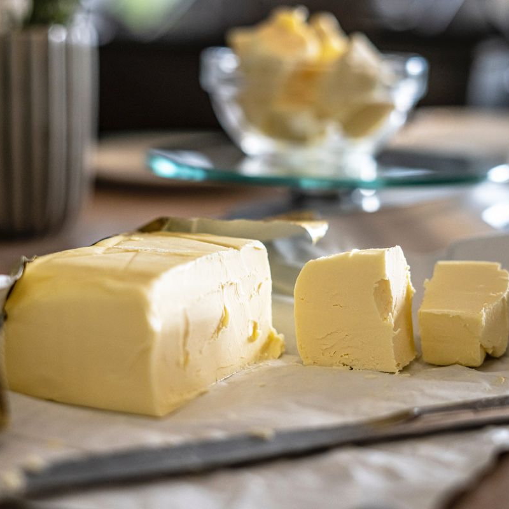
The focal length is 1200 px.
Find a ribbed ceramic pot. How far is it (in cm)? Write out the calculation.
Location: (26, 131)
Edge pixels: (3, 237), (49, 27)
Size in pixels = sqrt((49 - 3)^2 + (237 - 27)^2) = 215 px
Real size: about 10.6 cm
Depth = focal length * real size / size in pixels = 1200 * 10.6 / 215 = 59.2 cm
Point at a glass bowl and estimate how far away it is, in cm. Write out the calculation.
Location: (312, 105)
Edge pixels: (211, 102), (413, 105)
Size in pixels = sqrt((413 - 211)^2 + (105 - 102)^2) = 202 px
Real size: about 11.2 cm
Depth = focal length * real size / size in pixels = 1200 * 11.2 / 202 = 66.5 cm
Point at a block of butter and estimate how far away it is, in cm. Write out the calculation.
Location: (140, 321)
Edge pixels: (5, 347), (268, 296)
Size in pixels = sqrt((268 - 5)^2 + (347 - 296)^2) = 268 px
Real size: about 9.7 cm
Depth = focal length * real size / size in pixels = 1200 * 9.7 / 268 = 43.4 cm
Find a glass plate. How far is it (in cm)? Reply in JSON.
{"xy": [318, 173], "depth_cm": 64.6}
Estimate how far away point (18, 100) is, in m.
0.588
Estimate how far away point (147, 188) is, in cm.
75.2
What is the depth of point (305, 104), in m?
0.652
